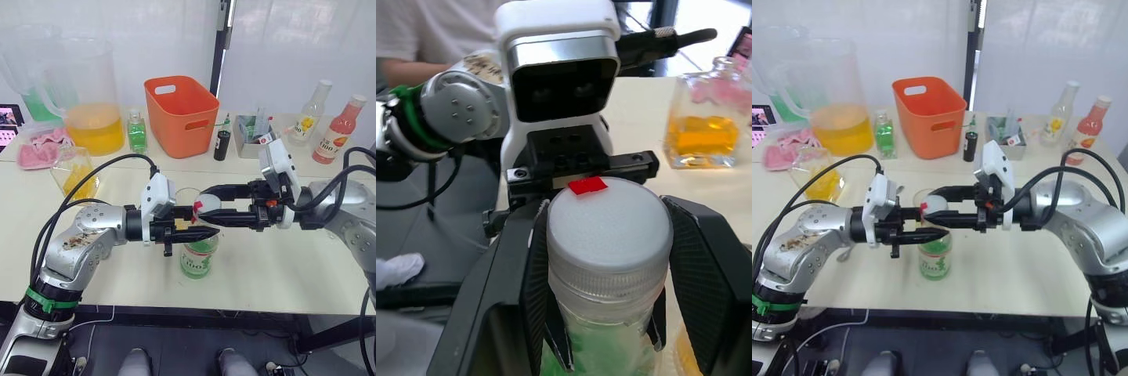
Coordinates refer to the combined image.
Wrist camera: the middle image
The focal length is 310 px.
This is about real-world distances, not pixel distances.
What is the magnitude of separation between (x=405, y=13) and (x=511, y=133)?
912 mm

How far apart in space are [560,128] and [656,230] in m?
0.077

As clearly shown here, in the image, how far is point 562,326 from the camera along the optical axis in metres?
0.108

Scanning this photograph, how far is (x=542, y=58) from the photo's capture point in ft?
0.326

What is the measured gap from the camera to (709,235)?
69 millimetres

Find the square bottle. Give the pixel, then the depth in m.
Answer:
(701, 128), 0.387 m

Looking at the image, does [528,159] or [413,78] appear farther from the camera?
[413,78]

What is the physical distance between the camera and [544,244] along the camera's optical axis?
8.6 cm

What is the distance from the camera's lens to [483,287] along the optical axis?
6.1 cm

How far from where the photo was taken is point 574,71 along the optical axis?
10.6cm

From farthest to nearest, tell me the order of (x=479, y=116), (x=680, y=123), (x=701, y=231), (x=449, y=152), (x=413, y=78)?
(x=413, y=78), (x=680, y=123), (x=449, y=152), (x=479, y=116), (x=701, y=231)

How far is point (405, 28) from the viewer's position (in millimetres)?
854

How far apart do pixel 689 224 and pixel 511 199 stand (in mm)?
78

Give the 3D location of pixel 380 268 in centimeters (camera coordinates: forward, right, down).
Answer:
(104.1, -61.3, 26.8)

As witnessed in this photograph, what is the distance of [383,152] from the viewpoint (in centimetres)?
26.5

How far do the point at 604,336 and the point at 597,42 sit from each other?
9.7 cm

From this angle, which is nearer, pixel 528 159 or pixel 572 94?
pixel 572 94

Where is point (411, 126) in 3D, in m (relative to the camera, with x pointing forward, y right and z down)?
(0.246, -0.121, -0.049)
